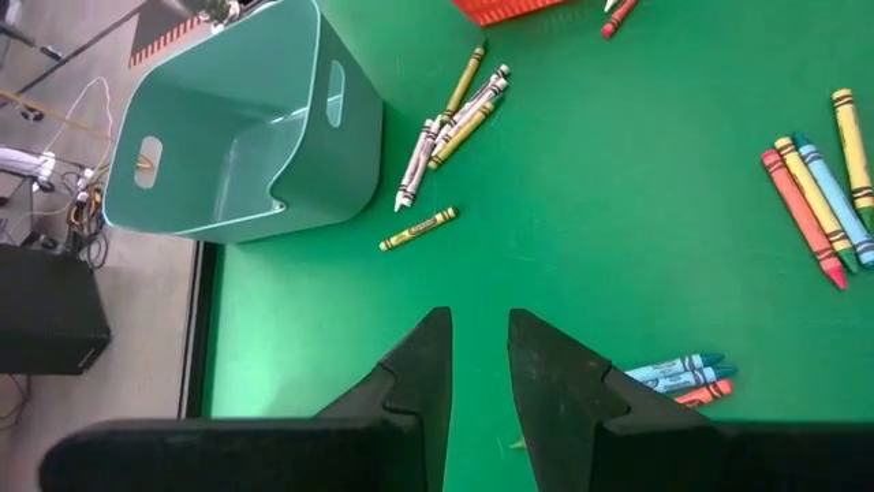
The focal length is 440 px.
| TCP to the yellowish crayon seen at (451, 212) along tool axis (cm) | 27.1 |
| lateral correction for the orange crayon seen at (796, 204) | right |
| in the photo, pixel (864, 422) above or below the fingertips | below |
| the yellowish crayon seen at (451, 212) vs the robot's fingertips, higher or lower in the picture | higher |
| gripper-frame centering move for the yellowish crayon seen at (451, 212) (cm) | left 0.2; down 4.4 |
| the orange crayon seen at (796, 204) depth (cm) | 26.4 |
